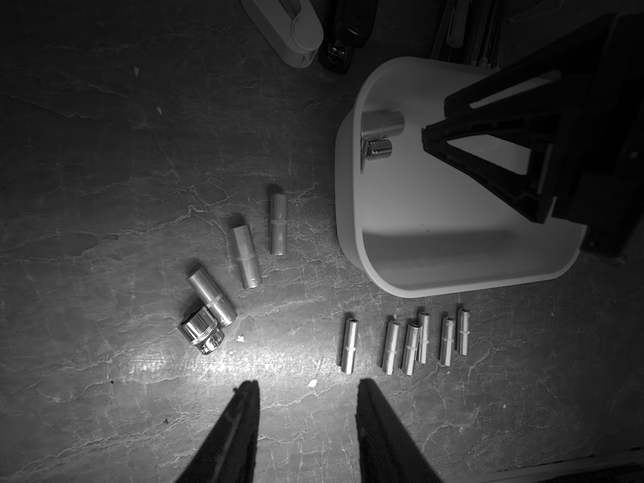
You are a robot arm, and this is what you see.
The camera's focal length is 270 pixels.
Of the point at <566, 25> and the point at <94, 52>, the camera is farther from the point at <566, 25>.
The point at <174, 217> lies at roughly 8.2 inches from the camera.
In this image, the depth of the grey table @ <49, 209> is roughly 7.1 inches.
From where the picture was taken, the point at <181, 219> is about 8.3 inches away.
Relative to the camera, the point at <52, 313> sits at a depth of 7.2 inches.
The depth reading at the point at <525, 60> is 6.3 inches.
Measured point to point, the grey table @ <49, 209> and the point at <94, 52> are 4.3 inches apart.
